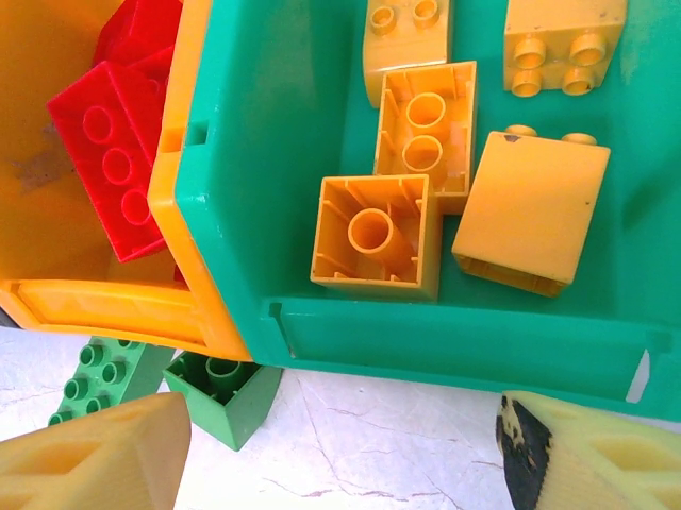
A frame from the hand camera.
From the viewpoint of someone looking back toward the camera, is the green lego at [228, 393] right of the yellow lego at [526, 218]?

Yes.

Is the gripper's horizontal pixel coordinate larger or smaller than the yellow lego at [526, 218]'s, when x is measured from the left edge of the camera image?

Smaller.

If y grows downward from the top of the photo, does the green lego at [228, 393] have a bigger y than the yellow lego at [526, 218]?

Yes.

Rotate the picture 90 degrees anticlockwise: which edge, top or bottom, is the green lego at [228, 393] now closer to?

Bottom.

